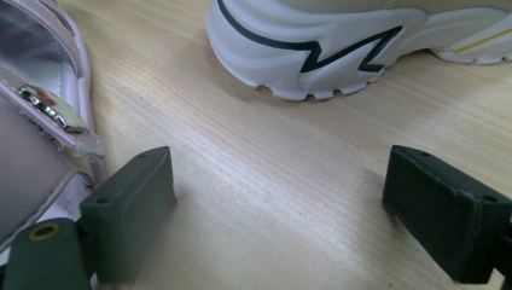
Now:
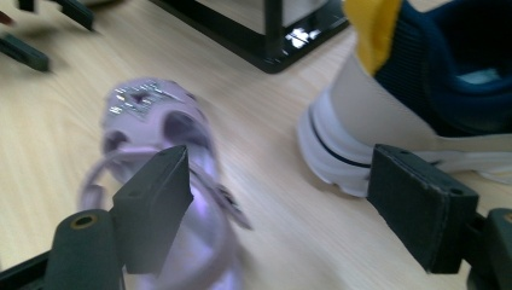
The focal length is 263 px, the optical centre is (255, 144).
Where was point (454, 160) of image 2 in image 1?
[414, 27]
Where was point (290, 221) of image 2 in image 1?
[206, 147]
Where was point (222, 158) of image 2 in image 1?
[103, 78]
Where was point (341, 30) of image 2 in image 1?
out of view
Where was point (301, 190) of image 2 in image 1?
[219, 104]
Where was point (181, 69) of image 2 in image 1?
out of view
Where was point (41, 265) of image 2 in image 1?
on the gripper
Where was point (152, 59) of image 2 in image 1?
out of view
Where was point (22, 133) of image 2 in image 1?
out of view
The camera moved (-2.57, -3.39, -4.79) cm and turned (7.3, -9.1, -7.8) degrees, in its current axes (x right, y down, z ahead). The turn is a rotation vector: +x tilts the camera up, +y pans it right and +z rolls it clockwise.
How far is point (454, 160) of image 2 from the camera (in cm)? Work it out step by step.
Match in image 1: (414, 27)
Lens distortion: small
With the camera's turn undone = (414, 27) rotated by (-7.3, 9.1, 7.8) degrees = (482, 80)
Shift in y = 80 - 160 = -80 px
Pixels from centre = 80 - 144 = -64 px
Depth = (focal length * move down - pixels from centre * move ahead) / shift = (263 * (-3.39) - (-64) * (-4.79)) / (-80) = (-891.57 - 306.56) / (-80) = -1198.13 / (-80) = 15.0 cm
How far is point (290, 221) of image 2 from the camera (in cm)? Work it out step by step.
Match in image 1: (206, 147)
Lens distortion: small
With the camera's turn undone = (206, 147) rotated by (-7.3, 9.1, 7.8) degrees = (246, 177)
Shift in x = 246 - 290 = -44 px
Pixels from centre = 246 - 255 = -9 px
Depth = (focal length * move right - pixels from centre * move ahead) / shift = (263 * (-2.57) - (-9) * (-4.79)) / (-44) = (-675.91 - 43.11) / (-44) = -719.02 / (-44) = 16.3 cm
